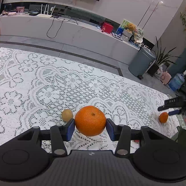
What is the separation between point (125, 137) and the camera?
0.256 feet

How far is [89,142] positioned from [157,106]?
0.370 meters

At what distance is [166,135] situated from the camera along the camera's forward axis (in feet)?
1.062

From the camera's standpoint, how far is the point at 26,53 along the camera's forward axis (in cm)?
32.2

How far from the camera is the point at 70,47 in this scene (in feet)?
4.264

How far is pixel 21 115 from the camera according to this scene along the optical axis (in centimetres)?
19.3

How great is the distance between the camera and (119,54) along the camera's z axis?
1458 mm

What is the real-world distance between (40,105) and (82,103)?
0.107 meters

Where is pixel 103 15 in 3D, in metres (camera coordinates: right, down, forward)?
(0.160, -1.117, 1.230)

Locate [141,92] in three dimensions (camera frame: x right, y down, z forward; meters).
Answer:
(0.210, -0.005, 0.435)

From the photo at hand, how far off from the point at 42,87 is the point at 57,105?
6.8cm

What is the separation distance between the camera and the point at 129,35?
1.361 m

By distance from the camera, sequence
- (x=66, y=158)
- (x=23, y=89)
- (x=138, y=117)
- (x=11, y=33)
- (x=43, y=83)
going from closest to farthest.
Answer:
(x=66, y=158) → (x=23, y=89) → (x=43, y=83) → (x=138, y=117) → (x=11, y=33)

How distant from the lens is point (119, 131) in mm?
105

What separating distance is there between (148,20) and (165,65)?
3.704ft

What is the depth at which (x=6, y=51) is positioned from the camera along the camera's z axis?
0.289m

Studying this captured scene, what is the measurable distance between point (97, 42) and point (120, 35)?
1.415 ft

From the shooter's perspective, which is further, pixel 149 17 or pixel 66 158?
pixel 149 17

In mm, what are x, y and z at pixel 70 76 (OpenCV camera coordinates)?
(-71, -51, 327)

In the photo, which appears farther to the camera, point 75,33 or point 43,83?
point 75,33

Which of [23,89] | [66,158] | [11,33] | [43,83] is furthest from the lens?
[11,33]

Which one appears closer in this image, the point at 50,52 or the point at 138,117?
the point at 138,117

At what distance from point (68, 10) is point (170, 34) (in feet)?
5.916
